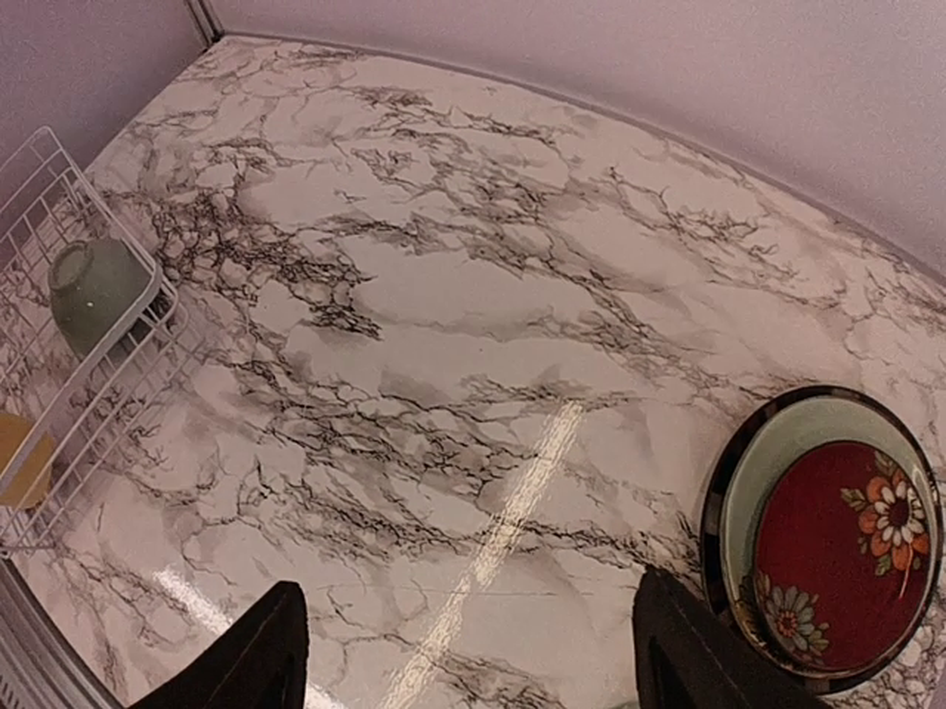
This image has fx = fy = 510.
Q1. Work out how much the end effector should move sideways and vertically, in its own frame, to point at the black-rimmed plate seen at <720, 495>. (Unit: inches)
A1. 6.6in right, 4.8in down

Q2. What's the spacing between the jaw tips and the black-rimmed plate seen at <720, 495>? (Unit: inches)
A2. About 10.2in

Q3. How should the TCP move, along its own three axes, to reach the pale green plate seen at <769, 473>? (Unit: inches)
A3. 8.0in right, 4.4in down, 6.3in forward

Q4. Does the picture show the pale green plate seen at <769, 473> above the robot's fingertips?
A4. Yep

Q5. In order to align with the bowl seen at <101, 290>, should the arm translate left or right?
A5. Left

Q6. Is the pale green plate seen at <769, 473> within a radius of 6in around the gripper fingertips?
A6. Nope

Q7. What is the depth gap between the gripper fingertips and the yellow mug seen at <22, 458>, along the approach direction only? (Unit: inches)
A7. About 5.4in

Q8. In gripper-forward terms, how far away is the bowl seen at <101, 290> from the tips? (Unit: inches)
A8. About 11.4in

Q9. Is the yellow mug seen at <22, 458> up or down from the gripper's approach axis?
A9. Down

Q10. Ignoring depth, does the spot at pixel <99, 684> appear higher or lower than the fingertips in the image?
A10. Lower

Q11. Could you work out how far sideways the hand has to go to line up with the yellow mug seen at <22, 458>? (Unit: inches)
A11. 11.9in left

